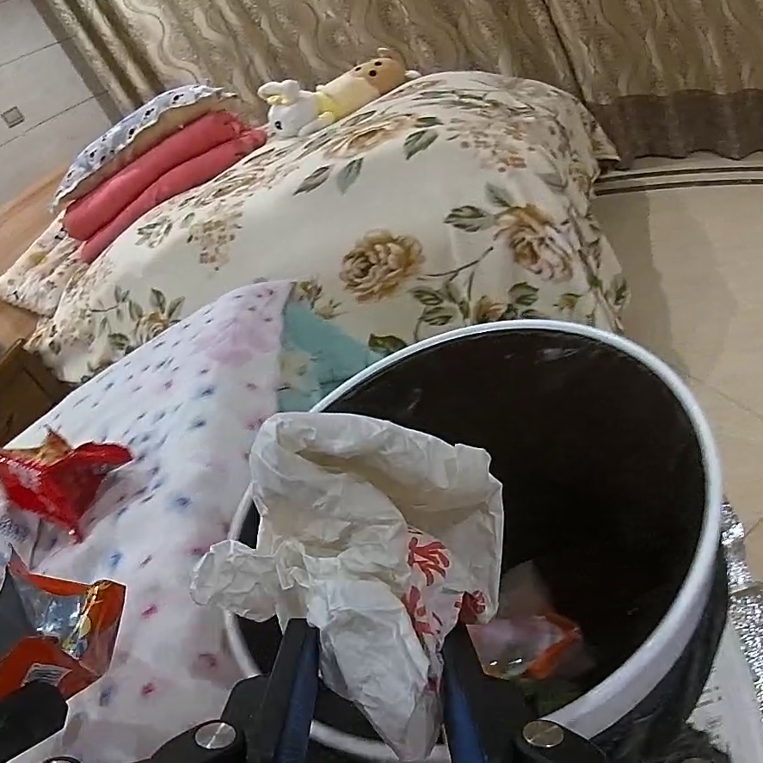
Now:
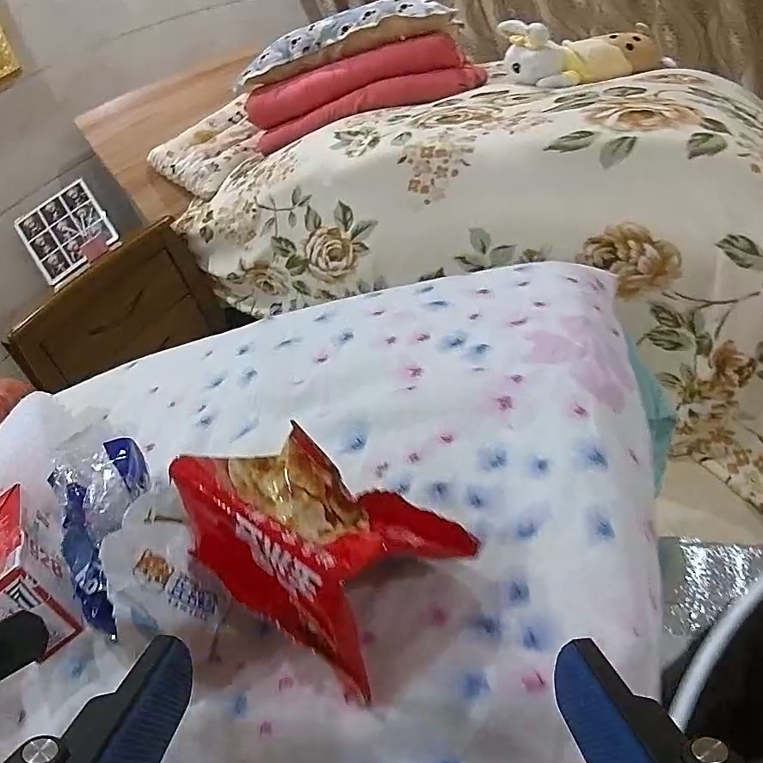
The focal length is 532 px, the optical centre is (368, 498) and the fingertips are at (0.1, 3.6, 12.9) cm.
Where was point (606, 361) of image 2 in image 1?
[241, 339]
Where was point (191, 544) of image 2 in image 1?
[5, 498]
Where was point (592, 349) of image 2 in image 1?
[230, 335]
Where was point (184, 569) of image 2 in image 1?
[5, 513]
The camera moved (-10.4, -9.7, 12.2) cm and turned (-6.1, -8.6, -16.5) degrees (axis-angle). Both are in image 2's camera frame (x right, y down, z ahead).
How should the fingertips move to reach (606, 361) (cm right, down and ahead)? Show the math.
Match in image 1: (241, 339)
Lens distortion: too large to triangulate
Depth by eye ≈ 21.7 cm
Right of the camera ≈ 10.7 cm
Down from the camera ≈ -6.2 cm
Offset = (right, down, depth) − fingertips = (10.7, -6.2, 21.7) − (0.1, 3.6, 12.9) = (10.6, -9.8, 8.8) cm
Would closing now pinch that exact spot? no
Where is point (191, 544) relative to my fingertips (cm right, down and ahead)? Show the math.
Match in image 1: (5, 498)
Lens distortion: too large to triangulate
Depth by eye ≈ 15.8 cm
Right of the camera ≈ -5.5 cm
Down from the camera ≈ 1.4 cm
Offset = (right, down, depth) − fingertips = (-5.5, 1.4, 15.8) − (0.1, 3.6, 12.9) = (-5.6, -2.2, 2.9) cm
Would closing now pinch that exact spot? no
